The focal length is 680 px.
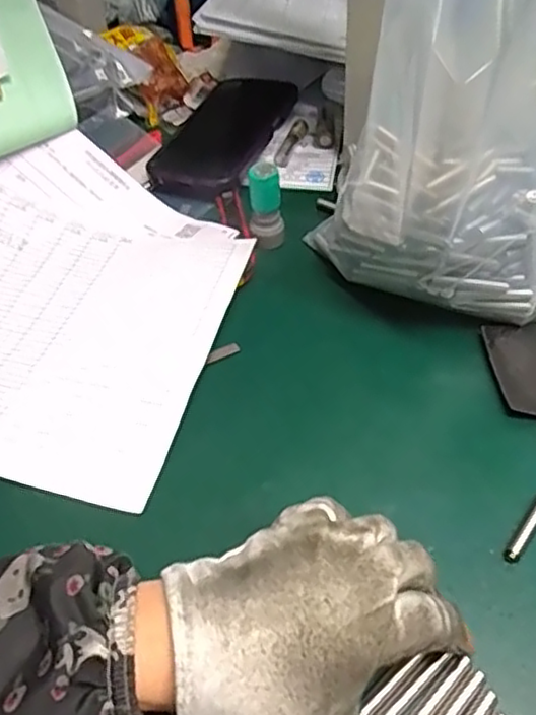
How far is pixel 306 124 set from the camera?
0.60m

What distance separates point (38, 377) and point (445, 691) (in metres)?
0.28

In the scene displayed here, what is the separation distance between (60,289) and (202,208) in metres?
0.13

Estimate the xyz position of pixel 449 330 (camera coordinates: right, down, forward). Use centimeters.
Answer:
(11.9, -1.8, 44.1)

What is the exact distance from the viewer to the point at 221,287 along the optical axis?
450mm

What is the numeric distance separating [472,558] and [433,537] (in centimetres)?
2.1

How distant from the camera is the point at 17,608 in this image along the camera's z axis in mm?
261

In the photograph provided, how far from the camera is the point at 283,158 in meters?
0.57

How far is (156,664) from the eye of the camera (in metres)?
0.25

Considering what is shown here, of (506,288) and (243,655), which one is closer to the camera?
(243,655)

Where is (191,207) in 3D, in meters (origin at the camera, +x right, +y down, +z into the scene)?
(-0.060, -0.118, 0.535)

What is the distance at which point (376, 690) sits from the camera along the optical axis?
288 mm

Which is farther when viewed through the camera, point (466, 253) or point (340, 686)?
point (466, 253)

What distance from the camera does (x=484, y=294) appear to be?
1.322 ft

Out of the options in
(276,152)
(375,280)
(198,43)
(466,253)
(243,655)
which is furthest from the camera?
(198,43)

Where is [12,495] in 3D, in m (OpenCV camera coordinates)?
(-0.138, 0.074, 0.371)

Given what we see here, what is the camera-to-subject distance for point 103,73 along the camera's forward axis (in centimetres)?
57.6

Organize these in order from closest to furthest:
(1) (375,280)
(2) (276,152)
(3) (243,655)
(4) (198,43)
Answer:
(3) (243,655)
(1) (375,280)
(2) (276,152)
(4) (198,43)

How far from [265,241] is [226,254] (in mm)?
34

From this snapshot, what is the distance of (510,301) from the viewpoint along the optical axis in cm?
40.7

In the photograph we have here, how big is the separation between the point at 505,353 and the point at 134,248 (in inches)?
10.63

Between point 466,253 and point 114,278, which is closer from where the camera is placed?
point 466,253

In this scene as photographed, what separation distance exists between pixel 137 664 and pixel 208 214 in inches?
14.40
